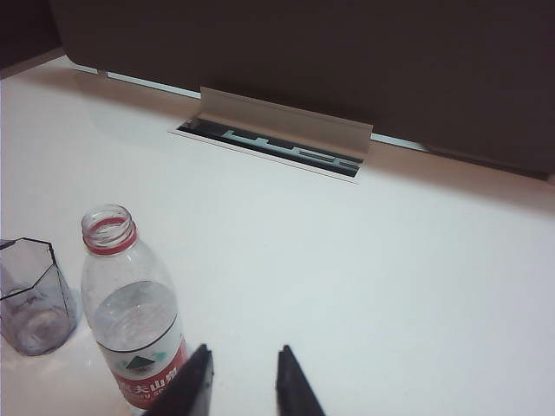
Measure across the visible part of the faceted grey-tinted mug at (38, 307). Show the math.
Actual size ≈ 12.0 cm
Edge pixels: (38, 240), (38, 354)
Size in the image = 354 − 240 = 114 px
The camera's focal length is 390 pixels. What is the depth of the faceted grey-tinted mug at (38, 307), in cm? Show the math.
Distance = focal length × actual size / size in the image = 390 × 12.0 / 114 = 41.1 cm
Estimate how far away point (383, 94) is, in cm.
69.8
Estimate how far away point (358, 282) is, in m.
0.50
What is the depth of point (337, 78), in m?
0.71
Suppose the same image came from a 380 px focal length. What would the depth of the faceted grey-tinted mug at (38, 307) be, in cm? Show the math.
Distance = focal length × actual size / size in the image = 380 × 12.0 / 114 = 40.0 cm
